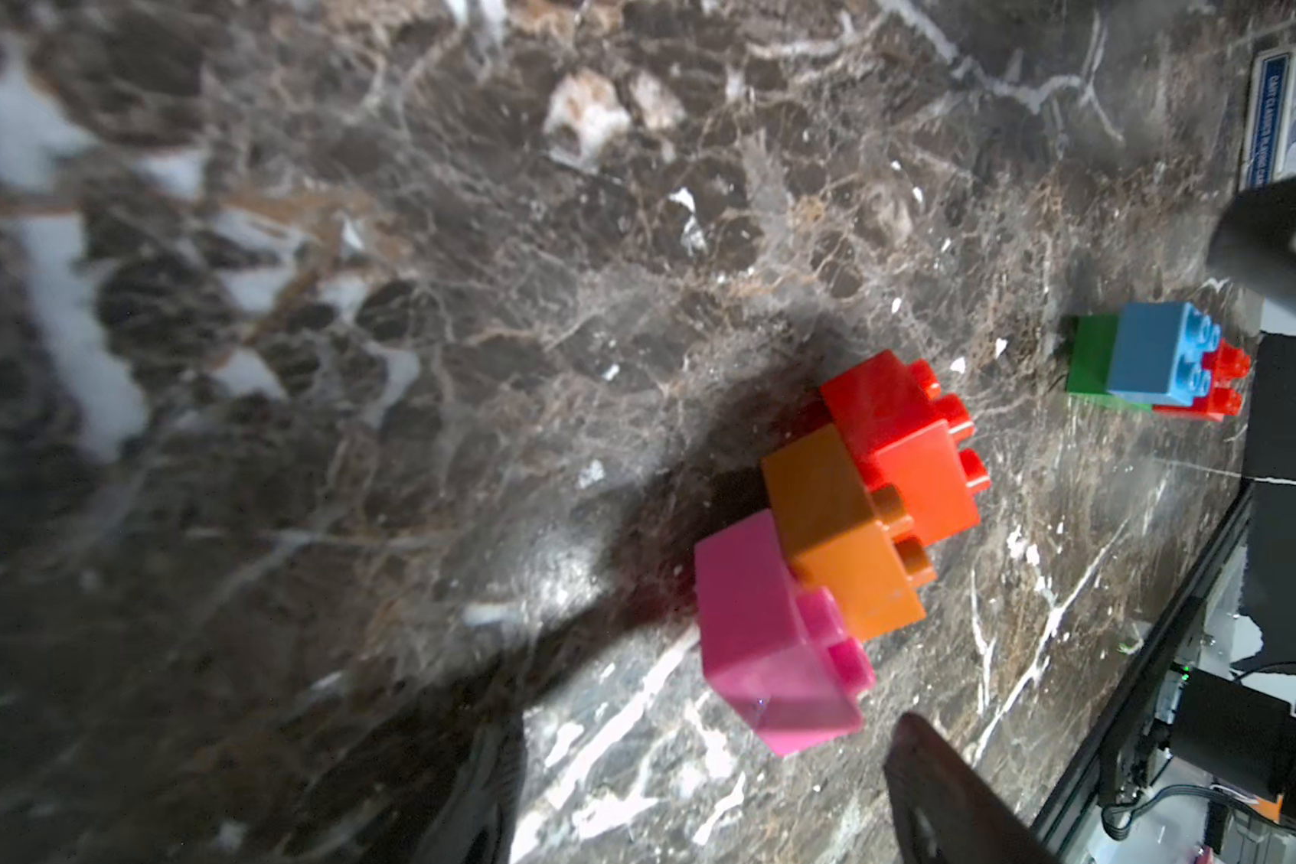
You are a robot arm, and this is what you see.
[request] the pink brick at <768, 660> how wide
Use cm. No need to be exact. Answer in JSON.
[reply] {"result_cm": 3}
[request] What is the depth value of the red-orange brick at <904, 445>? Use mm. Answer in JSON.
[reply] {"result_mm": 104}
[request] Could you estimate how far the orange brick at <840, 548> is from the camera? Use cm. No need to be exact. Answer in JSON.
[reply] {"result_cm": 10}
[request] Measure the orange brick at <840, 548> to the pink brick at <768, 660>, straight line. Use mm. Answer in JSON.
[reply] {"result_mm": 23}
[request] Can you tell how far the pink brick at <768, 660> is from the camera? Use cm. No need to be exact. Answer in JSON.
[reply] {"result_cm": 9}
